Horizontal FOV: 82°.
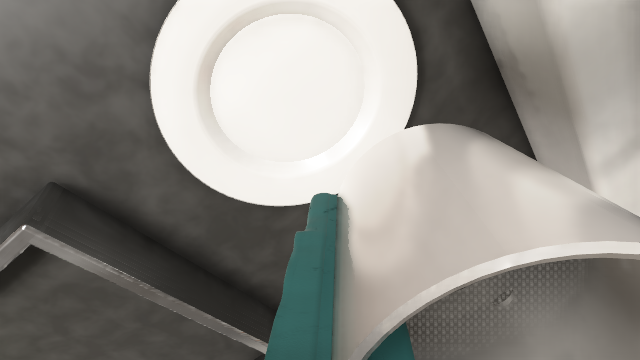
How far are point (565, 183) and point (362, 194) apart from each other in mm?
57

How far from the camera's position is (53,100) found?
363 mm

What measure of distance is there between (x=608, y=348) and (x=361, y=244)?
87 millimetres

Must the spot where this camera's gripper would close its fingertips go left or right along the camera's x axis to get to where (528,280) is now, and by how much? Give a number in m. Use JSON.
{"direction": "right", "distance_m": 0.078}

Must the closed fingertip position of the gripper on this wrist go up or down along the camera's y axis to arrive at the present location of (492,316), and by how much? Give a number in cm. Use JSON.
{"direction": "down", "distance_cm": 4.4}

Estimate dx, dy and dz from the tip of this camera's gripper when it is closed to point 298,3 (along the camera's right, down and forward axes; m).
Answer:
(-0.029, -0.180, 0.179)

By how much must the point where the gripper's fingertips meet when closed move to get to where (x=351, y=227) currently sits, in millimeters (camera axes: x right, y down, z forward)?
(0, 0, -55)

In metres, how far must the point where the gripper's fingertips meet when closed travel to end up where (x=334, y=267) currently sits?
0.058

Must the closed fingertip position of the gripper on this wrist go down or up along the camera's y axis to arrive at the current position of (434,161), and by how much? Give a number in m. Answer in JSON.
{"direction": "up", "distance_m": 0.020}

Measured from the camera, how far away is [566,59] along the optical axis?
0.310 meters

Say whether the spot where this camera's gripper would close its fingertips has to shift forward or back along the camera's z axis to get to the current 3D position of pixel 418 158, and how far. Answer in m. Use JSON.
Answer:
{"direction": "back", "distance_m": 0.051}

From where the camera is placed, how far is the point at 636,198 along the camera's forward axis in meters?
0.439

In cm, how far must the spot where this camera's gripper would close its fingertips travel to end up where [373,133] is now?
28.9

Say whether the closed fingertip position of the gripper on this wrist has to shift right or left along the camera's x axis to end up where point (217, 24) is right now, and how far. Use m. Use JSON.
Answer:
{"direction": "left", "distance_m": 0.103}

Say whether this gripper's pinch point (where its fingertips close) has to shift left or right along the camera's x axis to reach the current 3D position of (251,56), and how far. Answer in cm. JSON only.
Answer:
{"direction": "left", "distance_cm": 7.8}

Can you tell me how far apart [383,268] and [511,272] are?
116 millimetres

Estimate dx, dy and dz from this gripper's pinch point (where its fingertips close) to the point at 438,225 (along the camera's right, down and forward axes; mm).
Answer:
(16, -5, -90)

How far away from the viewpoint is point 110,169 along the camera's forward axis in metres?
0.417

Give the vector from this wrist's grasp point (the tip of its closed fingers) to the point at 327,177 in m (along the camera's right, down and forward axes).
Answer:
(0.000, -0.017, 0.297)

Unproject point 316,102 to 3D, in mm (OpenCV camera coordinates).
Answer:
(-4, -88, 418)
